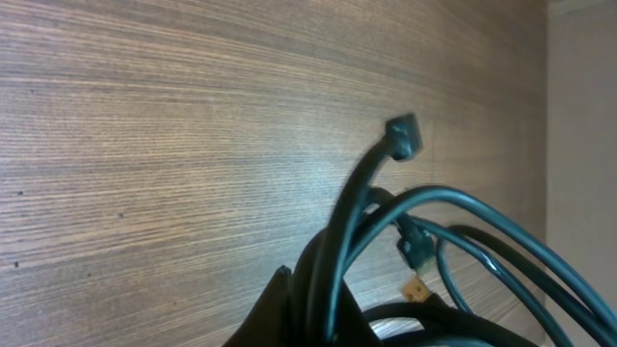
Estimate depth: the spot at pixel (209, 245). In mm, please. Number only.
243
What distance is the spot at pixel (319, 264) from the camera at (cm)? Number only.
7.7
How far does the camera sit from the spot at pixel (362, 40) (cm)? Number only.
34.0
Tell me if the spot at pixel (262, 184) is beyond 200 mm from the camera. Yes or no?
yes
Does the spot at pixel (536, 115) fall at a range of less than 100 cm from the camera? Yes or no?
yes
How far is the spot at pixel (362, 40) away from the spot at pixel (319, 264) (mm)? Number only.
318
